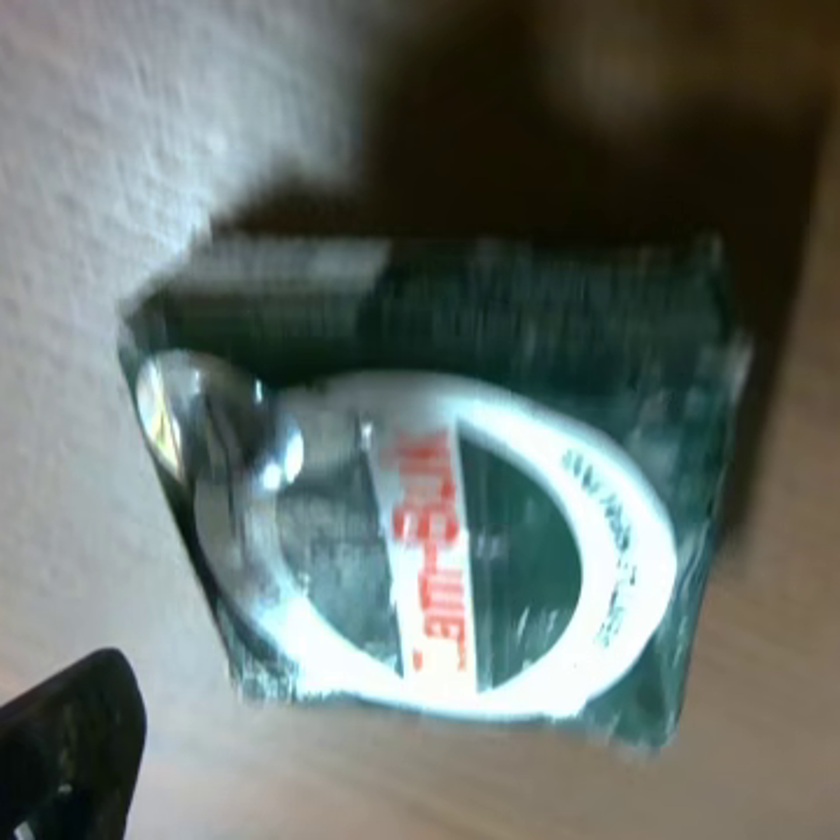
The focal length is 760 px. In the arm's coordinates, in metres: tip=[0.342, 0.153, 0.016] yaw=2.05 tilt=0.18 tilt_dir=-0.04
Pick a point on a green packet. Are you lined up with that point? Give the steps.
Green packet: pixel (472, 563)
Spot straight below the gripper: (502, 694)
Gap right in the picture ≈ -0.003 m
Gap up in the picture ≈ 0.022 m
Picture right, in the arm's axes = (cos(yaw), sin(yaw)) = (cos(2.05), sin(2.05)) = (-0.461, 0.887)
Picture up, in the arm's axes = (-sin(yaw), cos(yaw)) = (-0.887, -0.461)
Move = gap right × picture right + gap up × picture up = -0.003 × (-0.461, 0.887) + 0.022 × (-0.887, -0.461) = (-0.018, -0.013) m
Target = tip + move = (0.342, 0.153) + (-0.018, -0.013) = (0.324, 0.140) m
Length of the move = √((-0.018)² + (-0.013)²) = 0.022 m
Lined up (within 0.02 m)? 0.022 ≥ 0.02, so no
